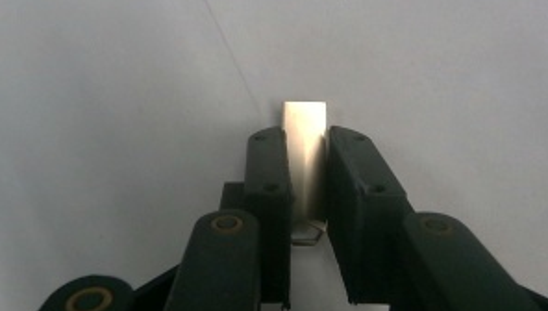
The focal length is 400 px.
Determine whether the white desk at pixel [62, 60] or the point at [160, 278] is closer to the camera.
The point at [160, 278]
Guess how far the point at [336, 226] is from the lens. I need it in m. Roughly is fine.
0.09 meters
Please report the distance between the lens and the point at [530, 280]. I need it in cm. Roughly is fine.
11 centimeters
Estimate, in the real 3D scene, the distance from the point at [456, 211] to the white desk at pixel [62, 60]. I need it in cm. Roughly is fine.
12 centimeters
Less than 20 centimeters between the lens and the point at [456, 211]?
Yes
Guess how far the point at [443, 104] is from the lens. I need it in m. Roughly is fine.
0.12 meters
